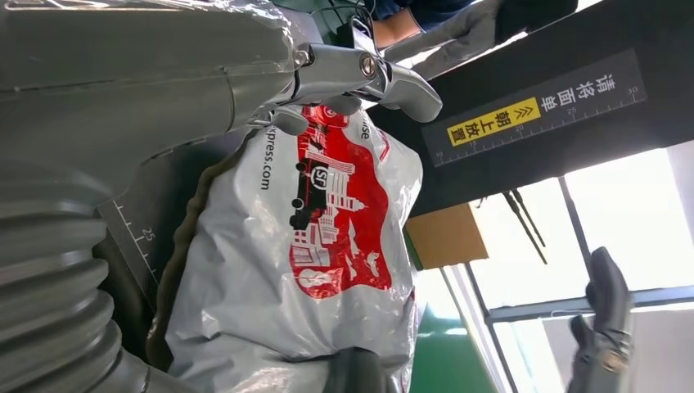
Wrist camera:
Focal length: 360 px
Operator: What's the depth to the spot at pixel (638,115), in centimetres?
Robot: I'd estimate 31.8 cm.
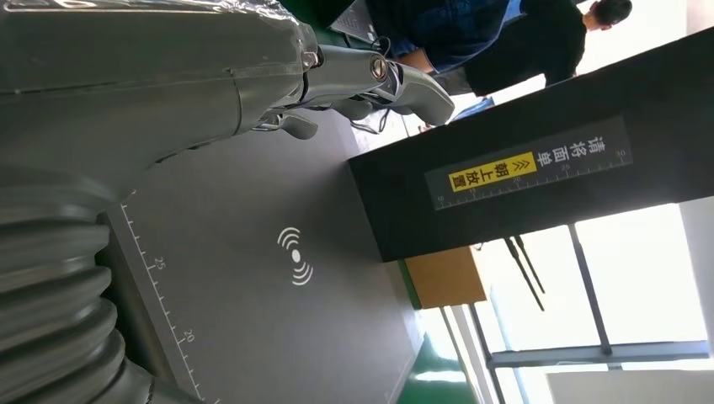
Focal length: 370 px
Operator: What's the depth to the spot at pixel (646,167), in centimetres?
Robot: I'd estimate 34.1 cm.
